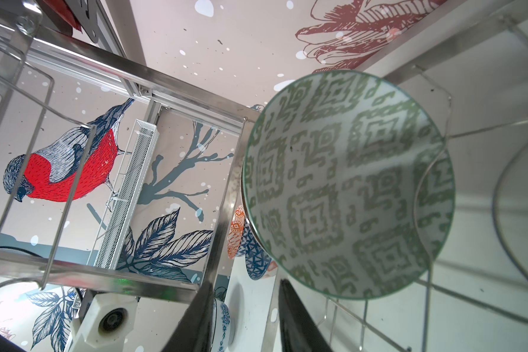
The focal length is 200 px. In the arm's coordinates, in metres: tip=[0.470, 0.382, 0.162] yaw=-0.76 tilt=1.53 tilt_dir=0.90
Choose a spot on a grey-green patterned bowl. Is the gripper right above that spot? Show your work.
Grey-green patterned bowl: at (346, 142)
Spot straight below the gripper: (450, 343)
Error right in the image ≈ 0.061 m, ignoring height (the point only appears left of the landing spot because of the viewpoint)
Error up in the image ≈ 0.087 m
Image right, in the arm's axes = (cos(yaw), sin(yaw)) = (cos(-0.76), sin(-0.76)) = (0.725, -0.689)
Image up, in the arm's axes = (-sin(yaw), cos(yaw)) = (0.689, 0.725)
Move = error right · image right + error up · image up = 0.061 · (0.725, -0.689) + 0.087 · (0.689, 0.725) = (0.104, 0.021) m
Goal = tip + move = (0.470, 0.382) + (0.104, 0.021) = (0.574, 0.403) m
Length of the move = √(0.104² + 0.021²) = 0.106 m
Lined up (within 0.02 m)? 0.106 ≥ 0.02, so no
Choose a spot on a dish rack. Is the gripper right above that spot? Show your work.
Dish rack: at (27, 43)
Spot straight below the gripper: (450, 343)
Error right in the image ≈ 0.015 m, ignoring height (the point only appears left of the landing spot because of the viewpoint)
Error up in the image ≈ 0.125 m
Image right, in the arm's axes = (cos(yaw), sin(yaw)) = (cos(-0.76), sin(-0.76)) = (0.725, -0.689)
Image up, in the arm's axes = (-sin(yaw), cos(yaw)) = (0.689, 0.725)
Move = error right · image right + error up · image up = 0.015 · (0.725, -0.689) + 0.125 · (0.689, 0.725) = (0.097, 0.080) m
Goal = tip + move = (0.470, 0.382) + (0.097, 0.080) = (0.567, 0.462) m
Length of the move = √(0.097² + 0.080²) = 0.126 m
Lined up (within 0.02 m)? 0.126 ≥ 0.02, so no
